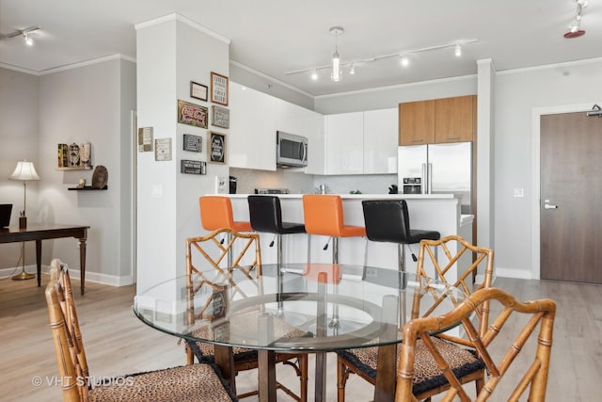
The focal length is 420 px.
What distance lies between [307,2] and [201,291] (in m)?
2.64

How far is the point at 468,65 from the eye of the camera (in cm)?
519

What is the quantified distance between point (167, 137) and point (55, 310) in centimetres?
293

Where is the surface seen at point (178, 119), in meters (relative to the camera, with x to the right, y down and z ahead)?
(-1.10, -0.73, 3.75)

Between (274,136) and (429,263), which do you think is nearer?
(429,263)

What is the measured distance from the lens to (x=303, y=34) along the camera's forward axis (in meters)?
4.19

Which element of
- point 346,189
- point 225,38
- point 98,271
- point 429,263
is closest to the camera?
point 429,263

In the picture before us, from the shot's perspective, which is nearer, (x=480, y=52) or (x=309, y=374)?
(x=309, y=374)

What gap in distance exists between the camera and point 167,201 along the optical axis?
12.5 feet

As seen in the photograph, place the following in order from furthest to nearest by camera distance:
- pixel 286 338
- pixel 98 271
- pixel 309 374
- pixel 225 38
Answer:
pixel 98 271
pixel 225 38
pixel 309 374
pixel 286 338

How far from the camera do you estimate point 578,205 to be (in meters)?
5.04

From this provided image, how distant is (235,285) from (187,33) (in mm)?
2769

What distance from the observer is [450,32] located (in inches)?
163

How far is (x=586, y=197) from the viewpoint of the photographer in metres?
5.00

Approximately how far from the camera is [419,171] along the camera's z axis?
5.51 metres

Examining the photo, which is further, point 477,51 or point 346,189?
point 346,189

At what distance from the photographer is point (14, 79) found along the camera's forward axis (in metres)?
5.30

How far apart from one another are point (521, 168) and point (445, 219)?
271 centimetres

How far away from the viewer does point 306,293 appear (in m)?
1.91

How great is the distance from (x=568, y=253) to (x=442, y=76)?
9.01 ft

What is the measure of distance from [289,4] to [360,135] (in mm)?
2933

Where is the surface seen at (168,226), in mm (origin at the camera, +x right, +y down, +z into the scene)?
(-1199, 230, 3814)

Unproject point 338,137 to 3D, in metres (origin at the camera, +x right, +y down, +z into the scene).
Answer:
(0.56, -0.95, 6.35)
